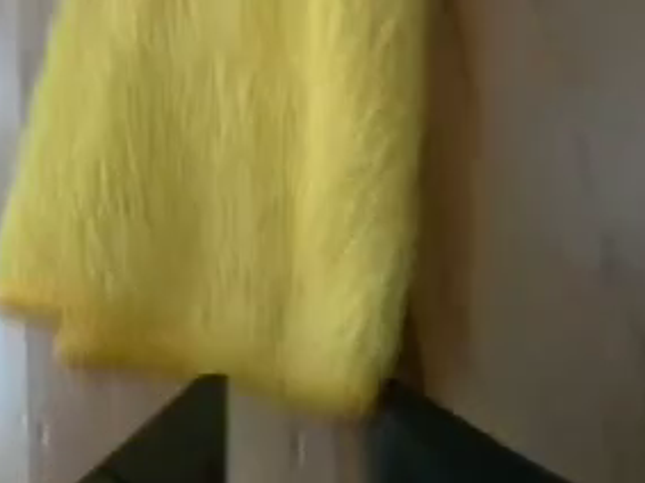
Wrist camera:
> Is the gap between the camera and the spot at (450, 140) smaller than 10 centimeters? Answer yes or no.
no
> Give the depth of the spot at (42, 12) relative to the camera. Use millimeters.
The spot at (42, 12) sits about 192 millimeters away.
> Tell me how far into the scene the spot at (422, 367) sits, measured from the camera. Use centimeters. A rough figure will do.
The camera is 12 centimeters from the spot at (422, 367).
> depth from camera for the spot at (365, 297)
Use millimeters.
Its depth is about 117 millimeters.
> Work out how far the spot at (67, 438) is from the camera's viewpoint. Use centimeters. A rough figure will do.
It's about 15 centimeters away.
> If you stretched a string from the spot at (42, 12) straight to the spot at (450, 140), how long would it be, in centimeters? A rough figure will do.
Looks like 12 centimeters.
